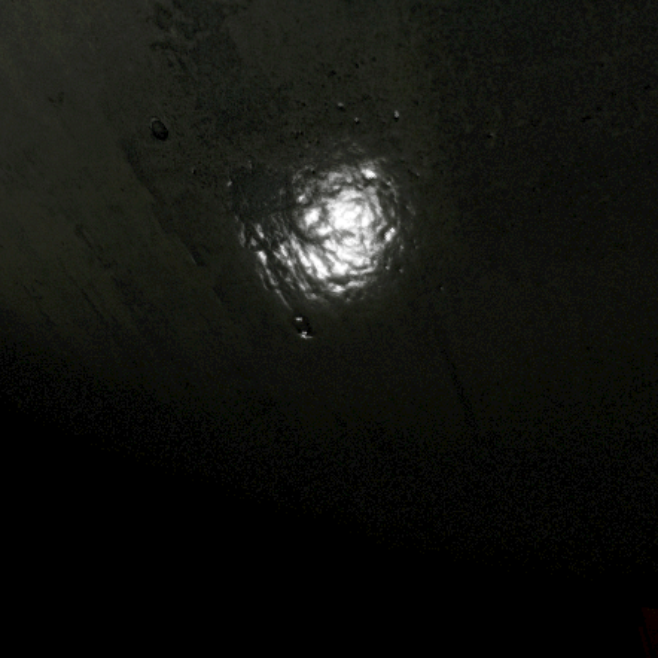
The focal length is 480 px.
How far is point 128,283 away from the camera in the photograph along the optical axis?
4.12 ft

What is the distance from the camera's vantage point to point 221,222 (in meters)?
0.99

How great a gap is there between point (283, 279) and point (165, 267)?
327 millimetres

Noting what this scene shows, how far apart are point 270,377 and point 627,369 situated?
2.62ft

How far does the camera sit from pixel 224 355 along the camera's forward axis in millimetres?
1272

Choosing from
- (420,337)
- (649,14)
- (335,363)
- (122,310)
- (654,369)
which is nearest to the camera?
(649,14)

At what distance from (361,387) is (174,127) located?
2.22ft

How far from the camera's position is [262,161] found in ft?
2.80

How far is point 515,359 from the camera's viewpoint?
89 cm

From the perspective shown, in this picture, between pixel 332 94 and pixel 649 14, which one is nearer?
pixel 649 14

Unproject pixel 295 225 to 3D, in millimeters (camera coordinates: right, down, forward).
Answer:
(-64, -203, 912)

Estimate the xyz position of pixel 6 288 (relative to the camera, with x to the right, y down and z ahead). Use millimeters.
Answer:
(-1011, -135, 1539)

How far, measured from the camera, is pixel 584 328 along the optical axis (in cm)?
79

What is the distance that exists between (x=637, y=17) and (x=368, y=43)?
0.34m

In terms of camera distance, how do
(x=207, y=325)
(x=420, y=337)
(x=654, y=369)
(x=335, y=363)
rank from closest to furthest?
(x=654, y=369) → (x=420, y=337) → (x=335, y=363) → (x=207, y=325)

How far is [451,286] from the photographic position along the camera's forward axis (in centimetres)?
85

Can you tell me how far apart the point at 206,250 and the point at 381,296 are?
41 cm

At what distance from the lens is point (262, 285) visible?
1051mm

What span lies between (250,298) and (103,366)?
76cm

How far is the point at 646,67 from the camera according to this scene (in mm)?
538

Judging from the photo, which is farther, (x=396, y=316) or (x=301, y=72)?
(x=396, y=316)

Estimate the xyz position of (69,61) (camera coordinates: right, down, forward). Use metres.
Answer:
(-0.50, -0.52, 0.90)

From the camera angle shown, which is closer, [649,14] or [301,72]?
[649,14]
